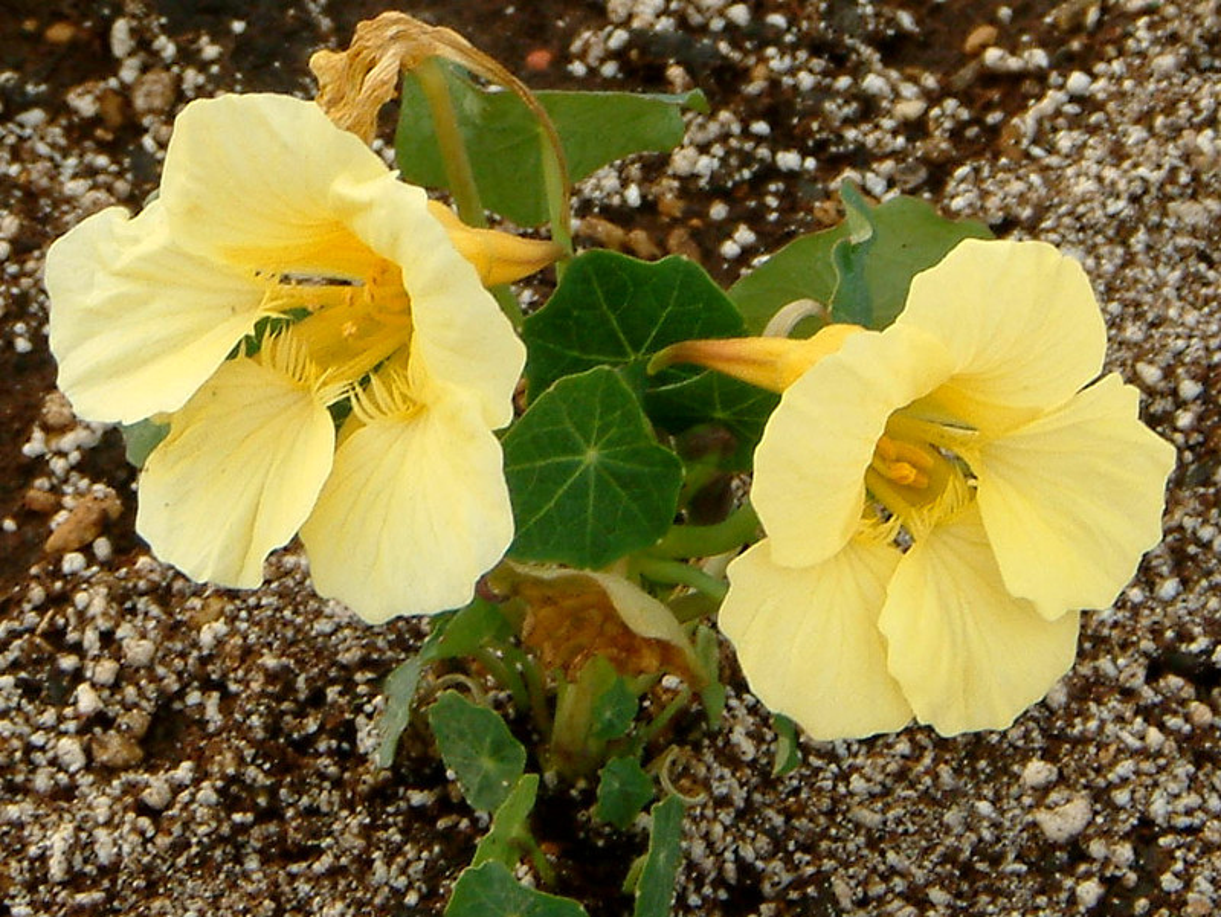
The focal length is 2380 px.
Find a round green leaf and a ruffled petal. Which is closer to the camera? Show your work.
Round green leaf: pixel (588, 475), depth ≈ 25.3 cm
Ruffled petal: pixel (440, 298), depth ≈ 22.2 cm
Comparison: 22.2 < 25.3
Answer: ruffled petal
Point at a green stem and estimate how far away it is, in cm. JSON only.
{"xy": [451, 144], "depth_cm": 26.4}
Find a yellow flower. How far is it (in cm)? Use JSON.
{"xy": [330, 351], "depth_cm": 25.1}
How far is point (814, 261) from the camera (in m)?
0.284
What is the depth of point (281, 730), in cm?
33.4
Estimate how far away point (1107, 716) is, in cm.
33.5
